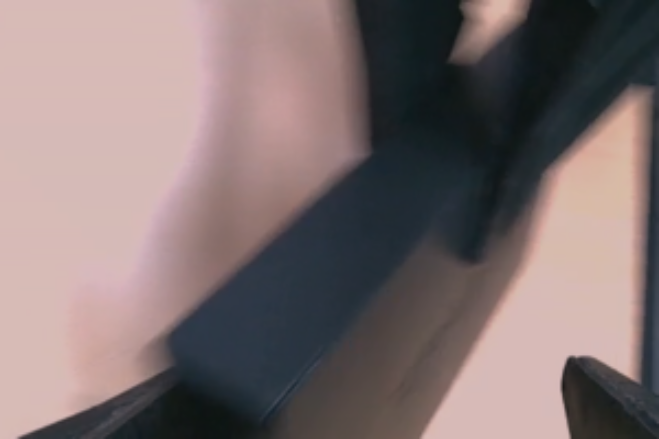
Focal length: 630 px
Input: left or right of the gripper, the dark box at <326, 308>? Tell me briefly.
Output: Left for the dark box at <326, 308>.
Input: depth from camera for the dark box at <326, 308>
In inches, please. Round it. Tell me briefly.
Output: Looks like 5 inches.
